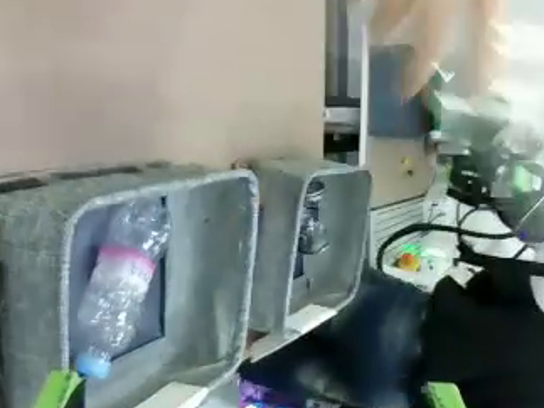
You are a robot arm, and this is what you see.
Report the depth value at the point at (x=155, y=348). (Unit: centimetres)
64.0 cm.
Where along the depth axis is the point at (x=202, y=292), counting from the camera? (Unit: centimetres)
66.3 cm.
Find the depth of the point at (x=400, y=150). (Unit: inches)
88.3 in.
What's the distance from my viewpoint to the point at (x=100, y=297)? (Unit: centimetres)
56.1 cm.
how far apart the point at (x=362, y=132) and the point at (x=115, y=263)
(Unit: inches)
57.3 in.
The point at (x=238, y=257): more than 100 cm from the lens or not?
No.
